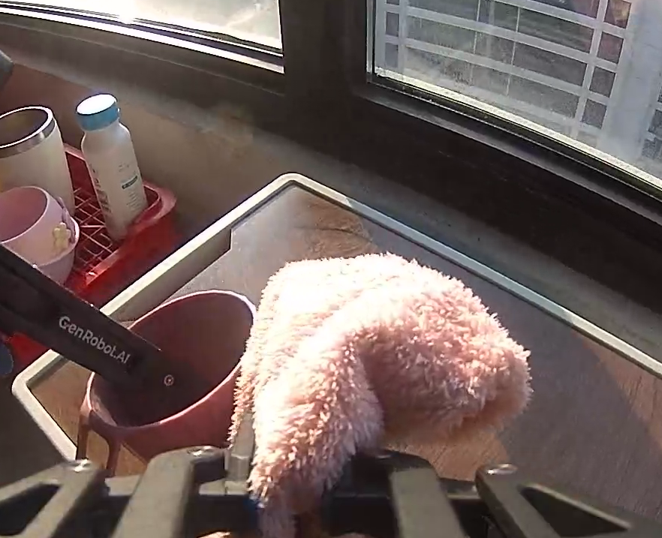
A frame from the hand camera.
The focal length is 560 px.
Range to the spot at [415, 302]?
11.8 centimeters.
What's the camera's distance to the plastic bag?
Can't see any plastic bag.
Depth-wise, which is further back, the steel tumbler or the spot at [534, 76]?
The steel tumbler.
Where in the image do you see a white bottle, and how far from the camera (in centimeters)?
[112, 168], 49.9 centimeters
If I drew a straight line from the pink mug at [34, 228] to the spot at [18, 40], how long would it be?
49.7 centimeters.
